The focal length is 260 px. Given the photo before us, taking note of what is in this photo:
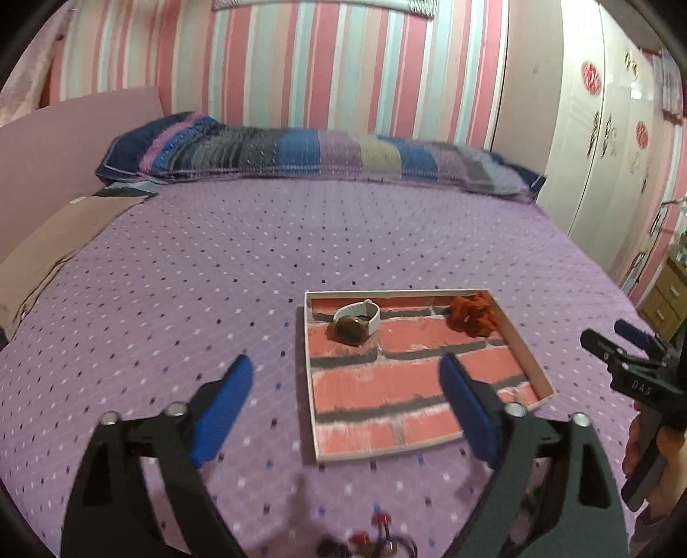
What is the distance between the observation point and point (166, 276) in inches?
17.18

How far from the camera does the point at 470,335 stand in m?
0.392

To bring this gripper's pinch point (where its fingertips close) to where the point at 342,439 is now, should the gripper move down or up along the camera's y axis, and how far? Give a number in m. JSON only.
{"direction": "down", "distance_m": 0.136}

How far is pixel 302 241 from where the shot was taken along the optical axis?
57.1cm

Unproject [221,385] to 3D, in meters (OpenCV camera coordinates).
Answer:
(-0.049, 0.041, 0.092)

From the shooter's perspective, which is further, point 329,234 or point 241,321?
point 329,234

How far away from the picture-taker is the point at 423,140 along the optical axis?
1.349 m

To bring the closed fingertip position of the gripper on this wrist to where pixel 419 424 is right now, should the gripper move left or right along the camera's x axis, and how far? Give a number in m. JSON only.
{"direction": "right", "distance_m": 0.088}

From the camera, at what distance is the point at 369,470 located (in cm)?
22.1

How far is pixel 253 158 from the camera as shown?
0.925 meters

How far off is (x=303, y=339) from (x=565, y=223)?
1682 millimetres

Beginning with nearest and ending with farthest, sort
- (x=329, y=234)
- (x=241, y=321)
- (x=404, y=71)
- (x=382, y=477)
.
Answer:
(x=382, y=477)
(x=241, y=321)
(x=329, y=234)
(x=404, y=71)

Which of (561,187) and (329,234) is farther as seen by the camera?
(561,187)

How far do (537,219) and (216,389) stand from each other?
1.317 metres

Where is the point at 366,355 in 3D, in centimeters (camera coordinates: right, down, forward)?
(3.0, 9.9, 34.7)

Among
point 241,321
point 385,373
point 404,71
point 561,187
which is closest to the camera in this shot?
point 385,373

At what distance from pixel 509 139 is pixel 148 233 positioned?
1882mm

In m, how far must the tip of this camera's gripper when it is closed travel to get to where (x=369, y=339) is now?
0.247

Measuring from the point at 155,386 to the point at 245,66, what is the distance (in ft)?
5.630

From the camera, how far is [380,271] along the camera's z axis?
50.7cm

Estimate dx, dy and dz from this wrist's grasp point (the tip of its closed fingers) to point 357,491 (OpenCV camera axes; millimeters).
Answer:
(13, 174, 71)

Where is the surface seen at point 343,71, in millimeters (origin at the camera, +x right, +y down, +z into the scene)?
(-7, -1246, 1201)

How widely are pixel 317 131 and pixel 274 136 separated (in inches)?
11.24

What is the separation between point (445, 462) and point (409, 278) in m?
0.339

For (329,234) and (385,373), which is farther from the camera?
(329,234)

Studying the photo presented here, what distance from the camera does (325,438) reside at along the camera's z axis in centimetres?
24.8

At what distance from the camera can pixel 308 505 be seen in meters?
0.185
